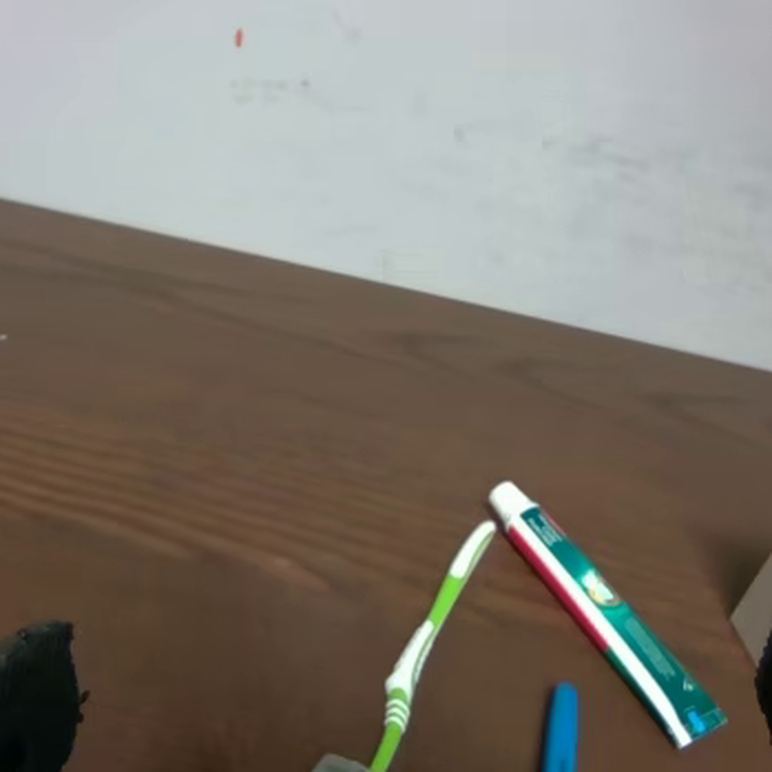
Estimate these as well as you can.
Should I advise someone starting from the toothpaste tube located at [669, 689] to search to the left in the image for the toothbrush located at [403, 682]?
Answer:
yes
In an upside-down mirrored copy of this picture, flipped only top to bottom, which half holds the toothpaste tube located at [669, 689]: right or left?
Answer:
right
